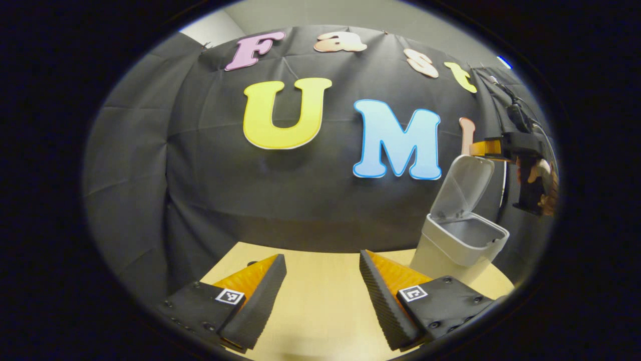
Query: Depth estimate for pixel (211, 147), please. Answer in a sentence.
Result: Along the camera's viewing axis, pixel (211, 147) is 55.6 centimetres out.
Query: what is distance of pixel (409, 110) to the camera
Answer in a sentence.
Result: The distance between the lens and pixel (409, 110) is 49.7 centimetres.
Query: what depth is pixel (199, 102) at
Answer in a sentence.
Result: In this image, the depth of pixel (199, 102) is roughly 52.7 centimetres.
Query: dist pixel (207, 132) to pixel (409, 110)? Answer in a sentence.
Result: The straight-line distance between pixel (207, 132) and pixel (409, 110) is 86.0 centimetres.
